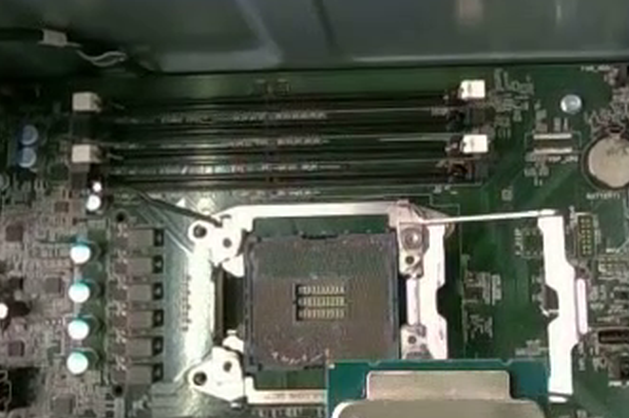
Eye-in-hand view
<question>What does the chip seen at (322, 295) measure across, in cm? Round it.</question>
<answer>The chip seen at (322, 295) is approximately 6 cm in width.</answer>
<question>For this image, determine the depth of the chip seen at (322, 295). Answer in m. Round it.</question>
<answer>From the lens, the chip seen at (322, 295) is about 0.29 m away.</answer>
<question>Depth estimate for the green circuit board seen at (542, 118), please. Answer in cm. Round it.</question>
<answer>The green circuit board seen at (542, 118) sits 30 cm from the camera.</answer>
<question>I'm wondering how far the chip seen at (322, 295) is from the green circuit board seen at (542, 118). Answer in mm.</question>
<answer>Measured in 3D, the distance from the green circuit board seen at (542, 118) to the chip seen at (322, 295) is 110 mm.</answer>
